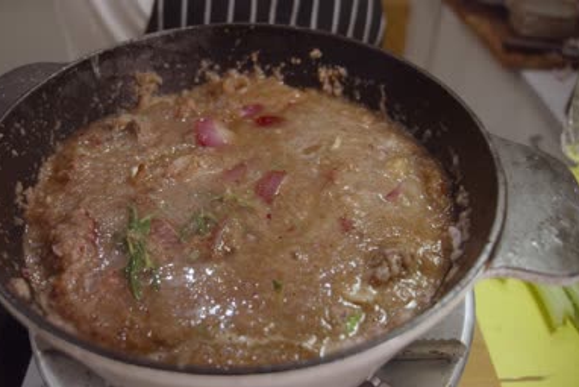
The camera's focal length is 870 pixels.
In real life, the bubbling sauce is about 26 cm long.
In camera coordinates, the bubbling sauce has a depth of 52 cm.
